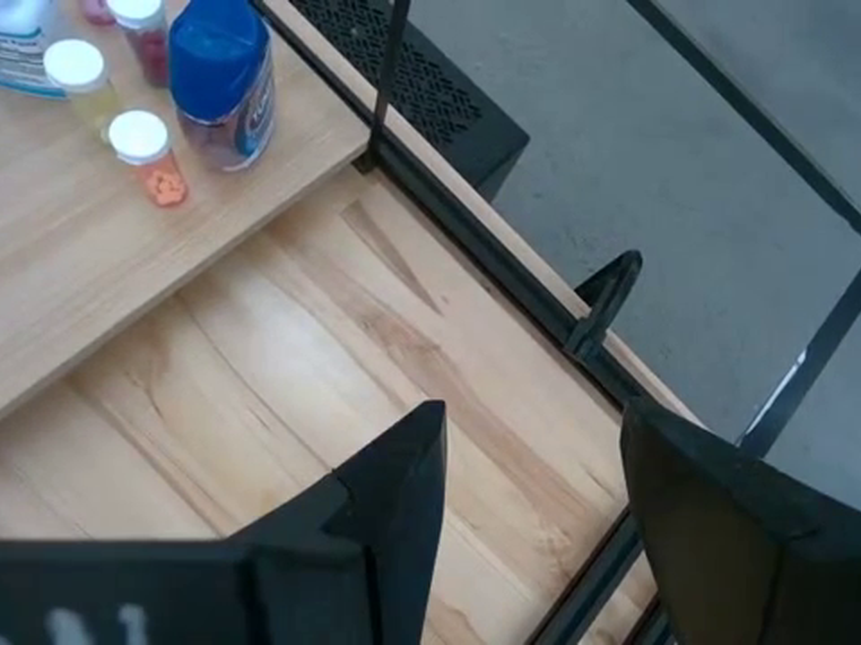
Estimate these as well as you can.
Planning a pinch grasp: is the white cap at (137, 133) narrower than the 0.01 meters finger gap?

no

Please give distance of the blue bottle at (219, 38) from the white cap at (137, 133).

Close to 0.063 meters.

